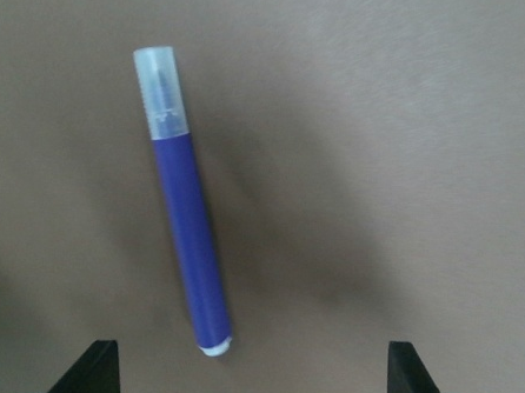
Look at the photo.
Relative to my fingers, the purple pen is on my left.
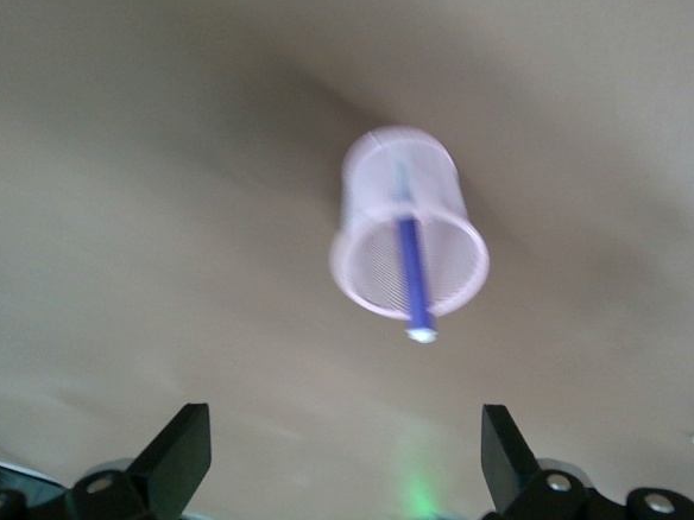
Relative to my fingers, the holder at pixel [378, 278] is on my right.
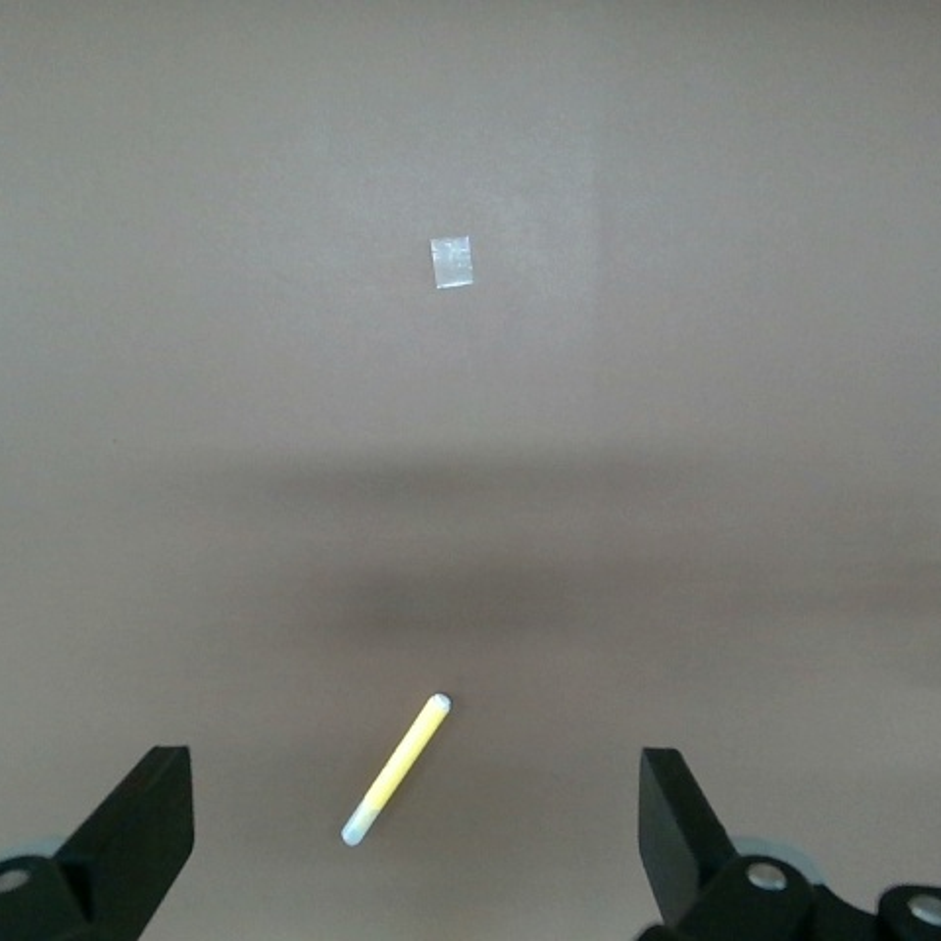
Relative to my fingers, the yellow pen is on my left.
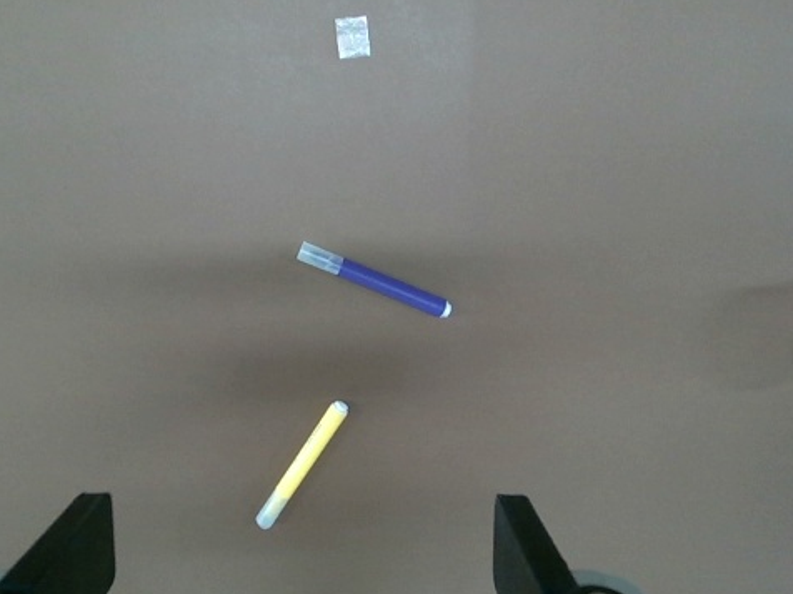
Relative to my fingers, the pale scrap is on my right.
